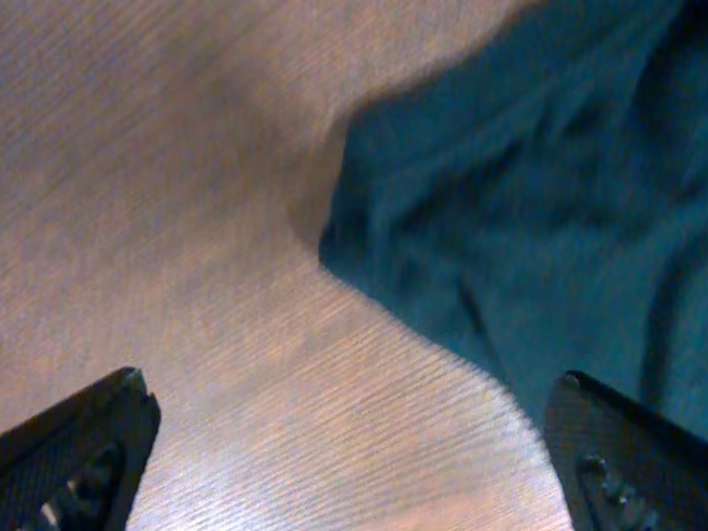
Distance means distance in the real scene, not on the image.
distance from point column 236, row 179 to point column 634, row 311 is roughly 5.5in
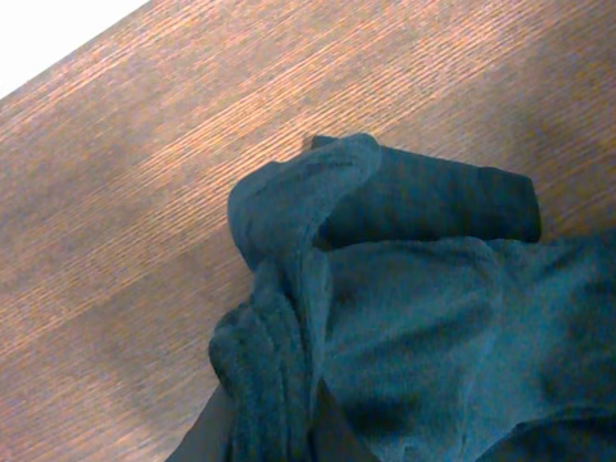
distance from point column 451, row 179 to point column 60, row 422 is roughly 10.3in
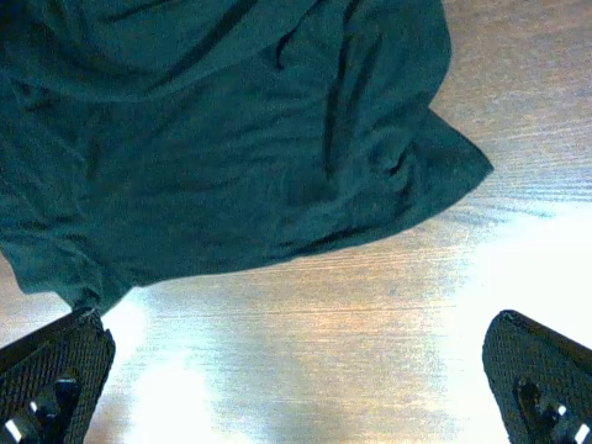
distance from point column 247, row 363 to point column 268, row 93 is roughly 10.8in
